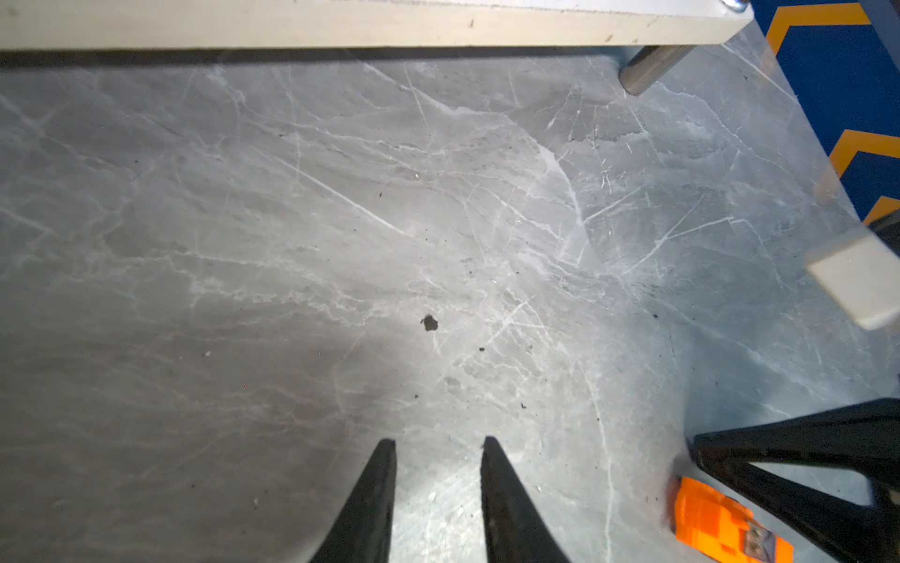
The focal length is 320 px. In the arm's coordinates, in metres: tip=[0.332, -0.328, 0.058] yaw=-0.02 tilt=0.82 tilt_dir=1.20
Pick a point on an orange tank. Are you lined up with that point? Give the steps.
Orange tank: pixel (717, 526)
Spot straight below the gripper: (400, 434)
Error right in the image ≈ 0.152 m
Error up in the image ≈ -0.044 m
Image right, in the arm's axes = (cos(yaw), sin(yaw)) = (cos(-0.02), sin(-0.02)) = (1.000, -0.020)
Image up, in the arm's axes = (-sin(yaw), cos(yaw)) = (0.020, 1.000)
Move = error right × image right + error up × image up = 0.152 × (1.000, -0.020) + (-0.044) × (0.020, 1.000) = (0.151, -0.047) m
Goal = tip + move = (0.332, -0.328) + (0.151, -0.047) = (0.483, -0.375) m
Distance to move = √(0.151² + (-0.047)²) = 0.158 m
Lined up (within 0.02 m)? 0.158 ≥ 0.02, so no
